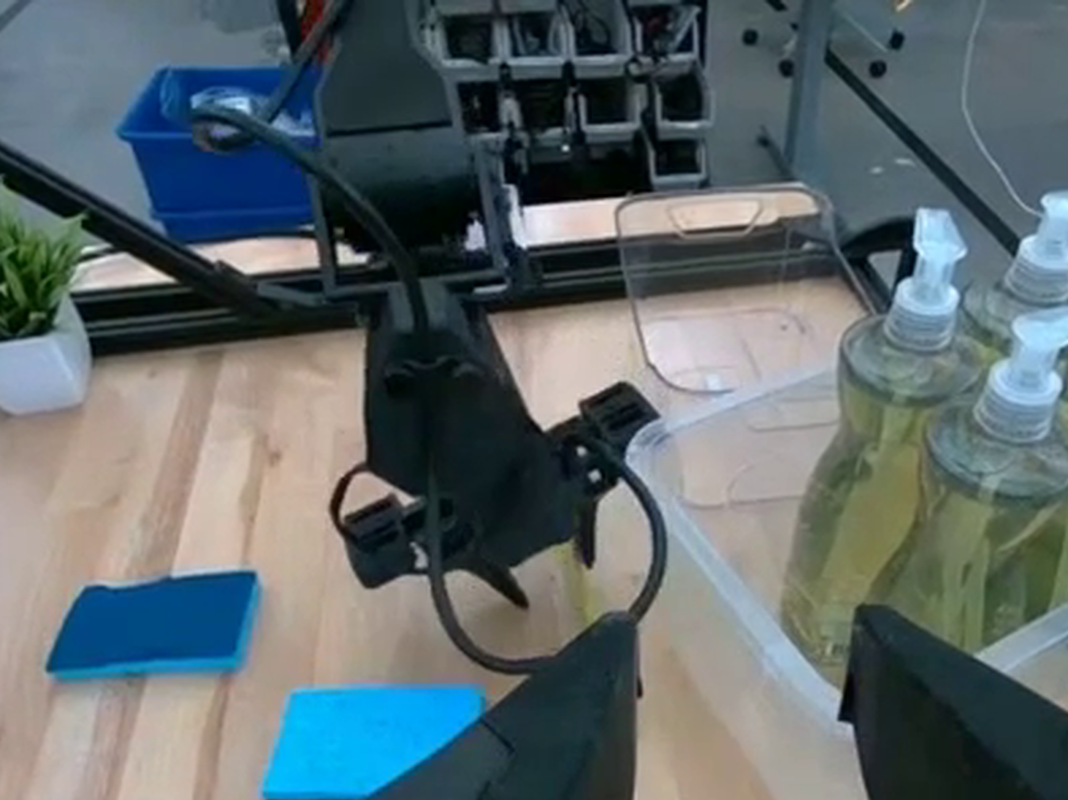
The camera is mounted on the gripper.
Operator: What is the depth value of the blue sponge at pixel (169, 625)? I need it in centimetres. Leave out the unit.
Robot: 50.6
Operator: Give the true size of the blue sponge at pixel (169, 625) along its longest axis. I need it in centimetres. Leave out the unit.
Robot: 11.0
